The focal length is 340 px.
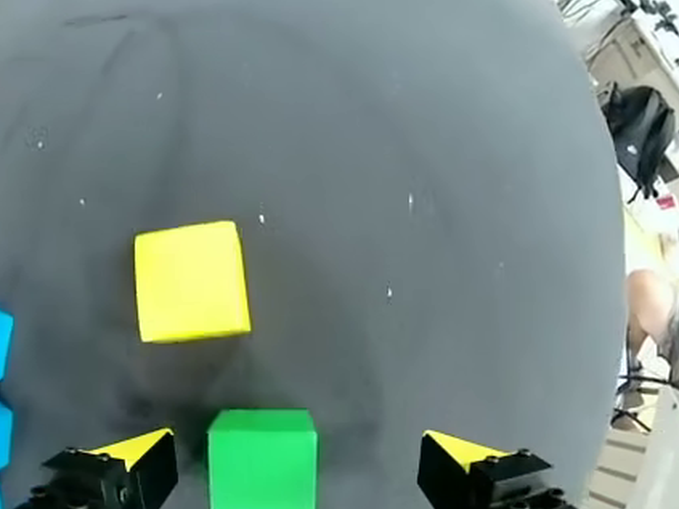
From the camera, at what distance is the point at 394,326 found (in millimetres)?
125

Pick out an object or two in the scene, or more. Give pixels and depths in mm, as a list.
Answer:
- yellow cube (193, 281): 84 mm
- green cube (262, 468): 76 mm

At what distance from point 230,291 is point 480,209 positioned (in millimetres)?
119

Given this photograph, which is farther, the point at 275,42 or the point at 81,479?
the point at 275,42

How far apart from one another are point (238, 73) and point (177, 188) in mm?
68

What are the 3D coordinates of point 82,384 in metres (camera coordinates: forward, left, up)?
(0.093, 0.097, -0.046)

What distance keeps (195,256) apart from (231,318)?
20 mm

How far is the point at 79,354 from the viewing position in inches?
3.78

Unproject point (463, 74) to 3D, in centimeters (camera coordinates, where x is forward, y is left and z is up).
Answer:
(17.6, -7.7, 11.1)

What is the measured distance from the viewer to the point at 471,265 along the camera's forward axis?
140 millimetres

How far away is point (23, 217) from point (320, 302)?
14.1cm

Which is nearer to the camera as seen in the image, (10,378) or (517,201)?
(10,378)

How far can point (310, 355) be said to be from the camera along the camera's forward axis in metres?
0.116

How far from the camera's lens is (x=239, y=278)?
0.091 m

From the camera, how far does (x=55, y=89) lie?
0.401ft

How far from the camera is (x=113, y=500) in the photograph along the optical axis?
4.6 cm

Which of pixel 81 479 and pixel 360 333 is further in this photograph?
pixel 360 333

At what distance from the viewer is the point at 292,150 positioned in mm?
136
